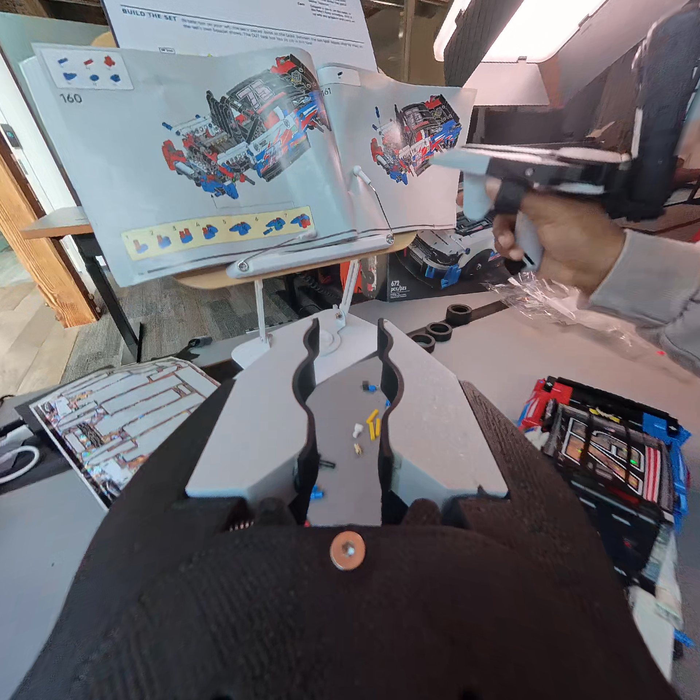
Point column 61, row 167 appears at a camera distance of 259.2 cm.
Depth-wise, of point column 619, row 20 and point column 568, row 668, the nearer is point column 568, row 668.
Relative to point column 281, row 457, point column 345, row 514 is further back by 18.3 cm.
The distance between the lens and point column 691, row 462 is 28.5 cm.
The vector from point column 679, row 618 to point column 691, row 462 has a length of 20.1 cm.
The distance from point column 568, row 668 to point column 345, row 514 is 23.9 cm.
The distance from the camera to point column 679, row 618 comes out to 15.9 cm.
